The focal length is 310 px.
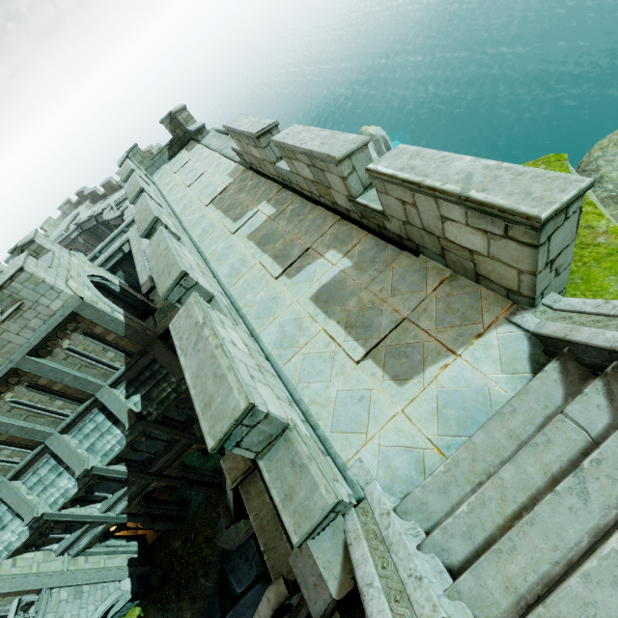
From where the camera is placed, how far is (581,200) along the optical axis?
2.65 meters

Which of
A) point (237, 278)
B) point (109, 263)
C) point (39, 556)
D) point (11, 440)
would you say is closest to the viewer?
point (237, 278)

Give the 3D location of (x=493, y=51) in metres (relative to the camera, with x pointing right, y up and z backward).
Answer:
(37.38, 52.02, -62.47)

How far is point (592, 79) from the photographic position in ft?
134

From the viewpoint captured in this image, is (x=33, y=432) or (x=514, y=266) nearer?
(x=514, y=266)

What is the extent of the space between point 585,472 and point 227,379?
9.79 ft

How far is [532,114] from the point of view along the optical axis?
1654 inches

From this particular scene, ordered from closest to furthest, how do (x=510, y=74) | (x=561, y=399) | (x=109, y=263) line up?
(x=561, y=399), (x=109, y=263), (x=510, y=74)

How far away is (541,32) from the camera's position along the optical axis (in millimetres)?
56688

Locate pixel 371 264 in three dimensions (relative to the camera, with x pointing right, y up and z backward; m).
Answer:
(1.01, 0.73, -5.02)

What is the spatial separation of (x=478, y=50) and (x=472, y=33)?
776 cm

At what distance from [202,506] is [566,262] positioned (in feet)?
81.1

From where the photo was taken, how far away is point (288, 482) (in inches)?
126

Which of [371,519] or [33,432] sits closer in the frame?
[371,519]

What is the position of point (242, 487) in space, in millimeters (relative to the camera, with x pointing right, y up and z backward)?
(-1811, -4878, -8461)

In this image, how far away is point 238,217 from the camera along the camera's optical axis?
8.13 metres

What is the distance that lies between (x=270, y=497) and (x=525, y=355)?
7.21 meters

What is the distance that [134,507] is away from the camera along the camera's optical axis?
60.0 feet

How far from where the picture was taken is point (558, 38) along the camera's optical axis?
5269 cm

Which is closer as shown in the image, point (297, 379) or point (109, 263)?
point (297, 379)

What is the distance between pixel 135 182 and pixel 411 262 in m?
9.44

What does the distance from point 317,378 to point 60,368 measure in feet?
45.5

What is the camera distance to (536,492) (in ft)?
7.72
